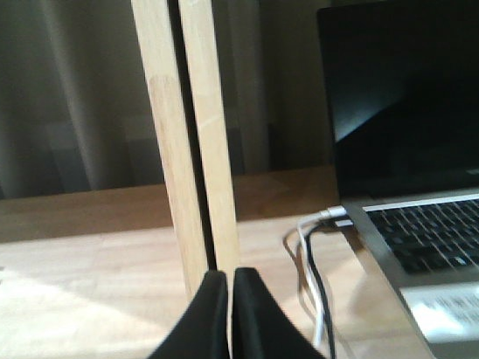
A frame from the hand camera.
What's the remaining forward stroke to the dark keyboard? 25.7 centimeters
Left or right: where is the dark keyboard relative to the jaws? right
